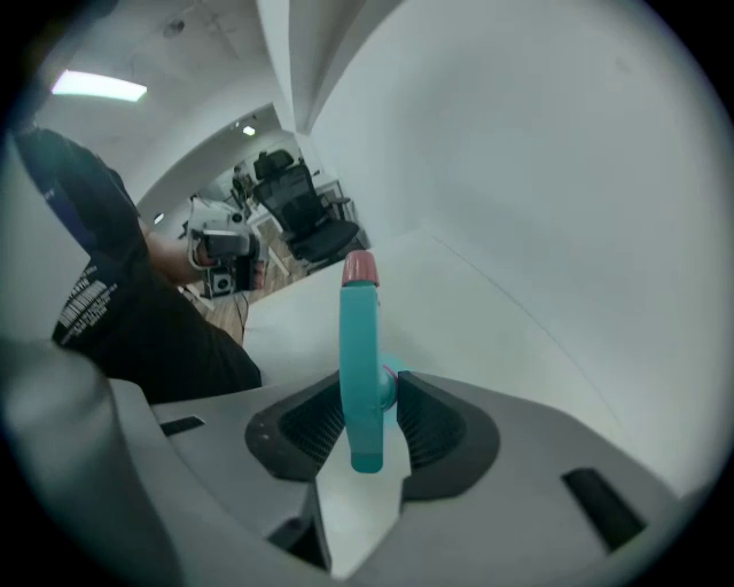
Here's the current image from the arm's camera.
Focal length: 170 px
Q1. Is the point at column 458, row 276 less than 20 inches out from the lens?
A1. yes

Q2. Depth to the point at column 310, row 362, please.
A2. That's 12.0 inches.

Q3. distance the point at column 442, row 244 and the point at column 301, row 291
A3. Straight line: 15.6 inches.

